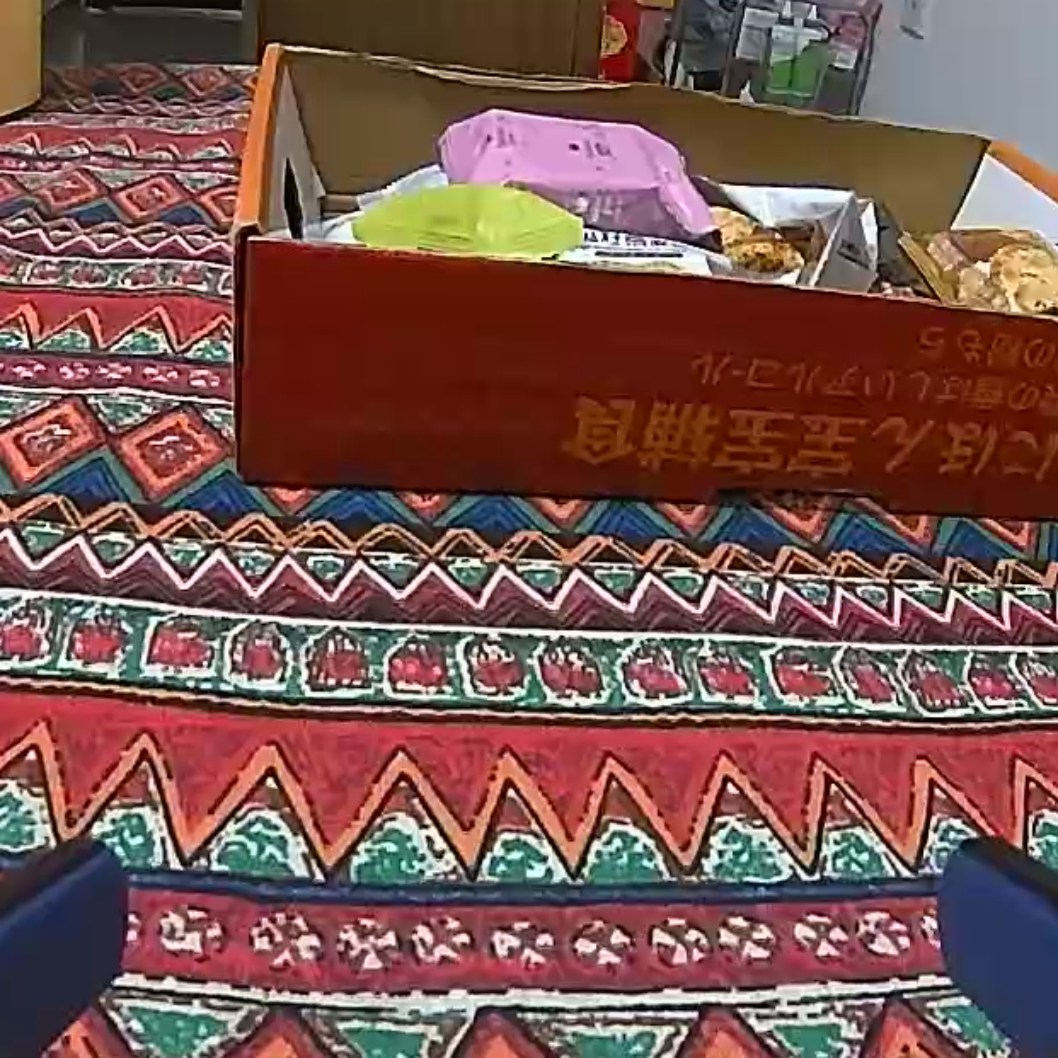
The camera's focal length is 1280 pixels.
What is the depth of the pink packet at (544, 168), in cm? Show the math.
True span ≈ 8.4 cm
Opposite edges: (441, 156), (694, 187)
Apparent span = sqrt((694 - 441)^2 + (187 - 156)^2) = 255 px
Depth = focal length * true span / apparent span = 1280 * 8.4 / 255 = 42.2 cm
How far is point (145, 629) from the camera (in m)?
0.28
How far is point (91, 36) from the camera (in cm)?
386.5
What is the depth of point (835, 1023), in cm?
21.1
